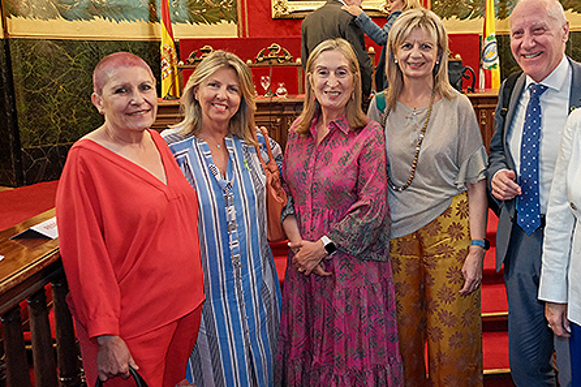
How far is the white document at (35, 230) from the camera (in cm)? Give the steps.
Edge pixels: (11, 238), (56, 218)
Real size ≈ 18.3 cm
Size in pixels = sqrt((56 - 11)^2 + (238 - 218)^2) = 49 px
Focal length ≈ 540 px
Depth = focal length * real size / size in pixels = 540 * 18.3 / 49 = 201.7 cm
